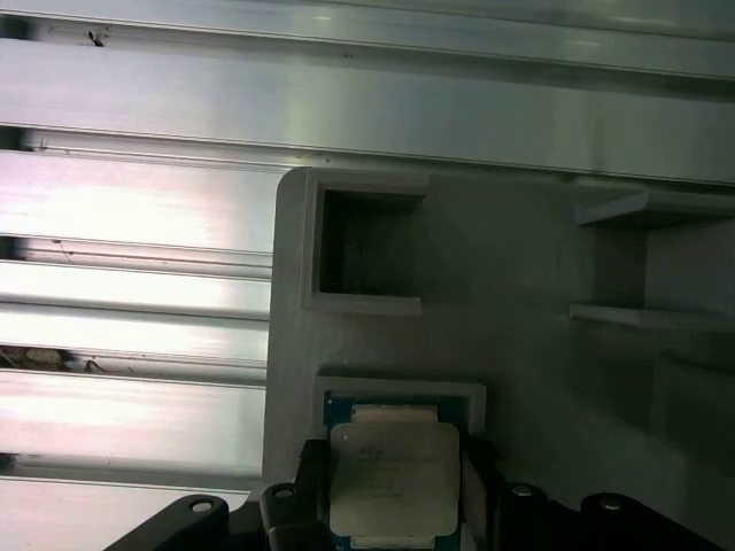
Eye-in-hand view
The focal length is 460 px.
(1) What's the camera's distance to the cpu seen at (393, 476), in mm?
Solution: About 148 millimetres.
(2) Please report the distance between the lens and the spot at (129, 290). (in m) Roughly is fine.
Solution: About 0.17 metres.
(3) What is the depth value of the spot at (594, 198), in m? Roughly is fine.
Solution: About 0.16 metres.
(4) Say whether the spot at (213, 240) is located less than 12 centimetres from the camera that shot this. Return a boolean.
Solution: False
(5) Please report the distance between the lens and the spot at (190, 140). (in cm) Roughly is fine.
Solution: About 16 centimetres.
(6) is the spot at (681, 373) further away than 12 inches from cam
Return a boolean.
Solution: False
